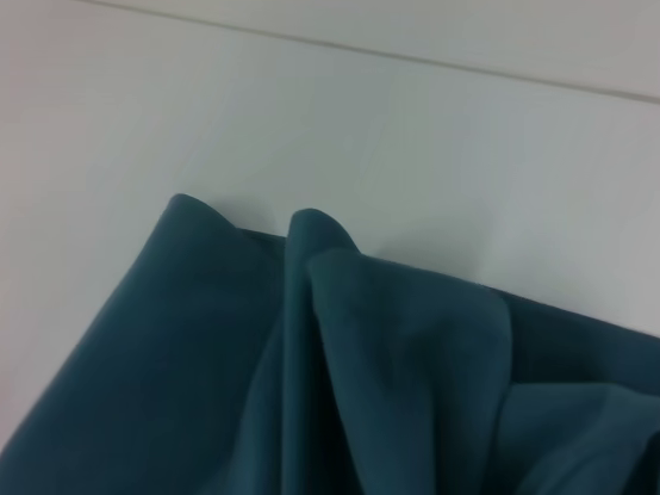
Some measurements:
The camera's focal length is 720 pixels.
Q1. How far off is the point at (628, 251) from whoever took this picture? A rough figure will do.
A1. approx. 27 centimetres

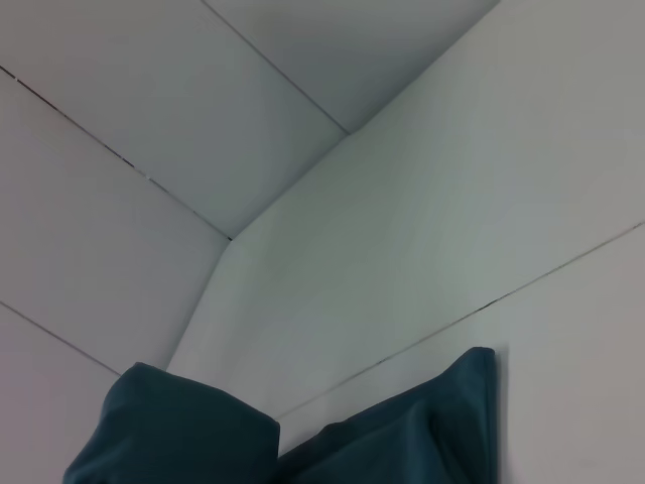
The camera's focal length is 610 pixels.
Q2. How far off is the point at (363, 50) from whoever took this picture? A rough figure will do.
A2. approx. 93 centimetres

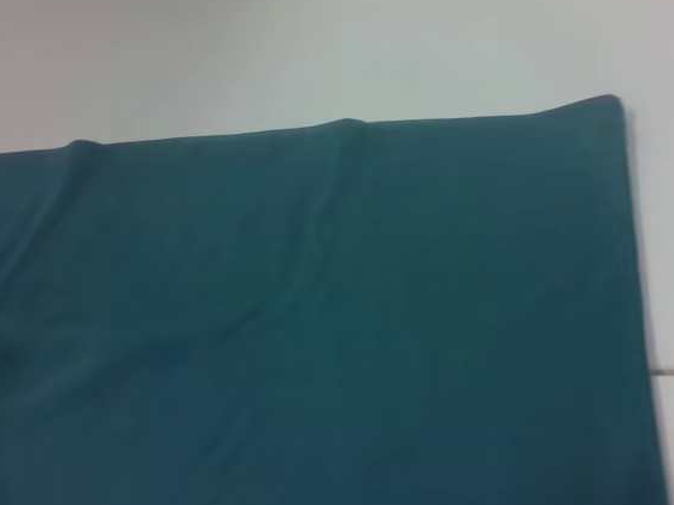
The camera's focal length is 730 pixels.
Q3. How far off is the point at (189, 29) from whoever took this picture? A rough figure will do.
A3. approx. 63 centimetres

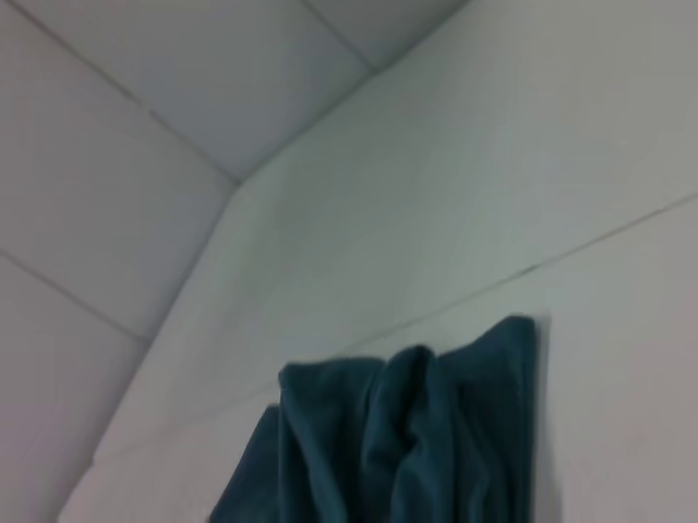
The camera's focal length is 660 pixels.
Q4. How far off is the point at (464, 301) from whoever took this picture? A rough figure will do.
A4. approx. 46 centimetres

